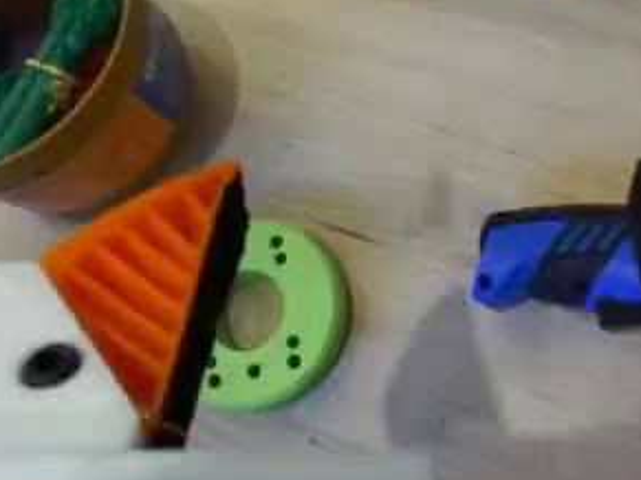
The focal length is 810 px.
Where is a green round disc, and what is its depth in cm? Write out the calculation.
Position in the image: (261, 375)
Edge pixels: (259, 408), (310, 237)
Size in the image = √((310 - 259)² + (408 - 237)²) = 178 px
True size ≈ 8.0 cm
Depth = focal length · true size / size in the image = 810 · 8.0 / 178 = 36.4 cm
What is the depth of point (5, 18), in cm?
42.1
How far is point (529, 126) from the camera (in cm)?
40.6
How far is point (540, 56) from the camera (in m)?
0.419
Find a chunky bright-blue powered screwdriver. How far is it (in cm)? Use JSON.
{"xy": [553, 249], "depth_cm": 34.3}
